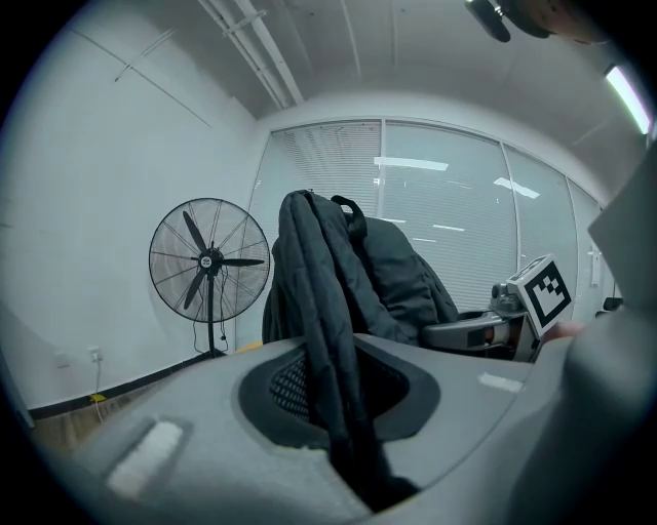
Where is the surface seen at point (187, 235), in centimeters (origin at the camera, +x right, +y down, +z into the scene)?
(-83.9, -14.6, 71.3)

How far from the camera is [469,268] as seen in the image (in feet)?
2.595

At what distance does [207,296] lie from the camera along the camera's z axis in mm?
866

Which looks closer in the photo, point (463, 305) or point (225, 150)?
point (463, 305)

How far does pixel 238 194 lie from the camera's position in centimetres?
123.3

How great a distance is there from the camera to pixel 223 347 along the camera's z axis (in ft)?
3.479

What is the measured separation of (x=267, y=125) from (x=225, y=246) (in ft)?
4.507

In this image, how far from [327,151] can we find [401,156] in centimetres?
56.9

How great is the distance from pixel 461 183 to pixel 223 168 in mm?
1878

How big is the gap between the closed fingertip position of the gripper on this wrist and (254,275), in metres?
0.981

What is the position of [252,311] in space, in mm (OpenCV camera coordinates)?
(-642, 419, 1157)

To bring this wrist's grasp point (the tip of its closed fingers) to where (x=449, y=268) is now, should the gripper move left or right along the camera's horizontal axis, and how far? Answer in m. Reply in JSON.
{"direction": "right", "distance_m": 0.729}

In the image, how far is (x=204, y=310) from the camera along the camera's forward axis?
84.9 centimetres

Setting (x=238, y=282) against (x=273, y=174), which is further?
(x=273, y=174)

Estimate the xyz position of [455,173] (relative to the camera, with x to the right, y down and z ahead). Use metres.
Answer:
(0.887, -0.617, 0.843)

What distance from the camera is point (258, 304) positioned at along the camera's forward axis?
1.146 m

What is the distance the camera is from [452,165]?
850 mm

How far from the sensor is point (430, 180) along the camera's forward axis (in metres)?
0.890

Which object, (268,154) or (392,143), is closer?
(392,143)

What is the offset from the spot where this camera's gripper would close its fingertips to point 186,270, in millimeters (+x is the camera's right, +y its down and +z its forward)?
(-867, 7, 618)

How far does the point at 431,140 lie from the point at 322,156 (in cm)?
86.9

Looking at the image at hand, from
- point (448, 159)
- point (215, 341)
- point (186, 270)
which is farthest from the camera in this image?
point (215, 341)

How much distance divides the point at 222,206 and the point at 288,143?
0.878 metres

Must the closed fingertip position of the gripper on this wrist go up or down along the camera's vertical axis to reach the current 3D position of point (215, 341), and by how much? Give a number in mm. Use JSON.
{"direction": "down", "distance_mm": 613}

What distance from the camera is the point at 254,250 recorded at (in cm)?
93.7

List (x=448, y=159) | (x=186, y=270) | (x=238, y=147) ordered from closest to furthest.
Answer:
1. (x=186, y=270)
2. (x=448, y=159)
3. (x=238, y=147)

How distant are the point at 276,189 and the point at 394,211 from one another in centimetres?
93.0
